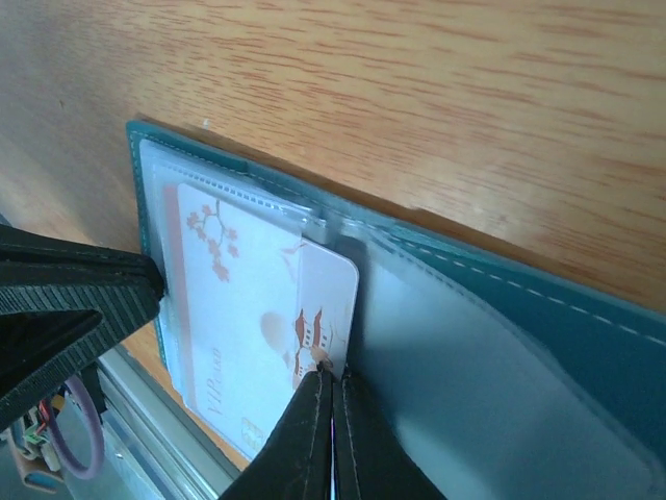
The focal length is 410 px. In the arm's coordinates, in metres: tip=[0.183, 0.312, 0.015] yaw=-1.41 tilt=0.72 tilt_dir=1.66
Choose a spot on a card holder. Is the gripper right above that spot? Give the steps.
Card holder: pixel (516, 377)
Spot straight below the gripper: (332, 392)
Gap right in the image ≈ 0.037 m
Gap up in the image ≈ 0.022 m
Image right, in the arm's axes = (cos(yaw), sin(yaw)) = (cos(-1.41), sin(-1.41)) = (0.160, -0.987)
Image up, in the arm's axes = (-sin(yaw), cos(yaw)) = (0.987, 0.160)
Move = gap right × image right + gap up × image up = 0.037 × (0.160, -0.987) + 0.022 × (0.987, 0.160) = (0.028, -0.033) m
Goal = tip + move = (0.183, 0.312) + (0.028, -0.033) = (0.211, 0.279) m
Length of the move = √(0.028² + (-0.033)²) = 0.043 m
Lined up (within 0.02 m)? 0.043 ≥ 0.02, so no
